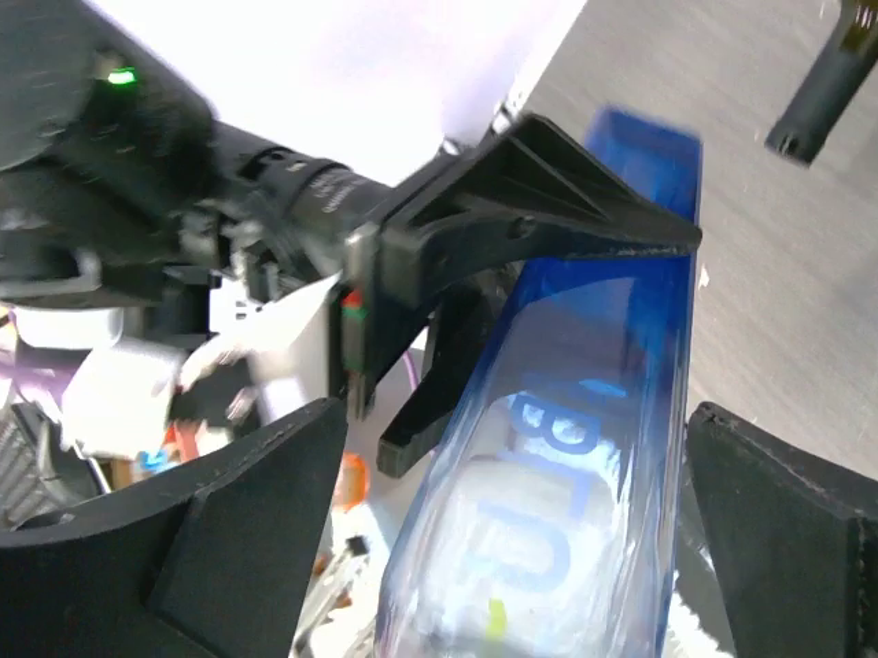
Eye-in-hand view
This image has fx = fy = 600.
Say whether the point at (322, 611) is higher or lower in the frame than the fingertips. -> Lower
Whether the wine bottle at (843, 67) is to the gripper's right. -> Yes
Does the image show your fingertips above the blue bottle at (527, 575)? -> Yes
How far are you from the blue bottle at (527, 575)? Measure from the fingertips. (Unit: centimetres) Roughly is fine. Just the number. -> 4
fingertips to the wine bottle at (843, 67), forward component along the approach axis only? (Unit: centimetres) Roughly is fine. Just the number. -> 22
